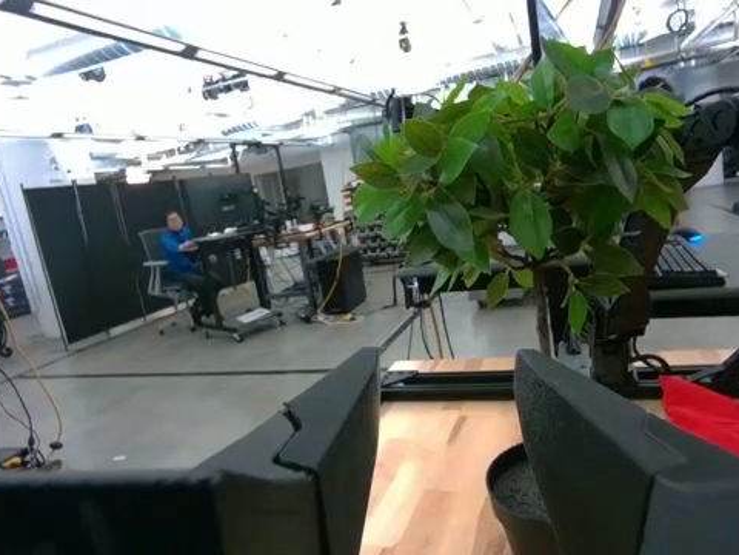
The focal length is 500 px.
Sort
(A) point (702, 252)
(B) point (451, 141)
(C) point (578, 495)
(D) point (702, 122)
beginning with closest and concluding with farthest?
(C) point (578, 495), (B) point (451, 141), (D) point (702, 122), (A) point (702, 252)

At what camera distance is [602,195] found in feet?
0.99

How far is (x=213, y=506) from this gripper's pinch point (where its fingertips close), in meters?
0.08

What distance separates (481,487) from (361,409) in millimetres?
619

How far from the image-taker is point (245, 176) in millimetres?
5350

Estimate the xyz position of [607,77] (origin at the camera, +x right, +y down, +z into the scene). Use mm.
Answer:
(141, -119, 287)

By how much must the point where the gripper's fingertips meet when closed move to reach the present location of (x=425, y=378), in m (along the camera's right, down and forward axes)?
(0.096, 0.182, 0.884)

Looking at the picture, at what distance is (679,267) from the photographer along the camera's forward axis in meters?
1.17

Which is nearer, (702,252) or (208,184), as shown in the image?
(702,252)

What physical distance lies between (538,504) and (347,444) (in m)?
0.42

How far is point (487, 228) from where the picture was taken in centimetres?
32.0

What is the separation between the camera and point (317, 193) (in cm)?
548.7

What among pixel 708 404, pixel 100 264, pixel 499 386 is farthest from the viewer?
pixel 100 264

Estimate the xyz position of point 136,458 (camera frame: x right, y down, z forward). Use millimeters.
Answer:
(-1313, 1023, 2878)

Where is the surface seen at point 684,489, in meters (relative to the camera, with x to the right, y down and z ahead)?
(0.033, 0.022, 0.050)

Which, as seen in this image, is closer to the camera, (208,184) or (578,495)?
(578,495)

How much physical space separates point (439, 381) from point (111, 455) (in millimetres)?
2699

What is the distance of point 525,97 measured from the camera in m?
0.32

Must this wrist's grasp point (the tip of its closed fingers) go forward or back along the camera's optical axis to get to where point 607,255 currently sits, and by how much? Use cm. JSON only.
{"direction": "forward", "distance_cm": 23.3}

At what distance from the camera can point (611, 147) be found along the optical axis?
0.28 m

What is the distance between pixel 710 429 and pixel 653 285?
1.902 ft

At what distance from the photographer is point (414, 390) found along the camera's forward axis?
3.112 ft

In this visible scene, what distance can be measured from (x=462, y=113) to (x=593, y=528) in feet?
0.91

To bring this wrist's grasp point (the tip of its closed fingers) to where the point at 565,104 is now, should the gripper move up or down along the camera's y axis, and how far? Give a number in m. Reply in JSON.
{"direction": "up", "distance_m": 0.120}

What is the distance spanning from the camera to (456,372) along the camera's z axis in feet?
3.26

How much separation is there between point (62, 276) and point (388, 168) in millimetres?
5366

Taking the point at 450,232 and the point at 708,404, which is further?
the point at 708,404
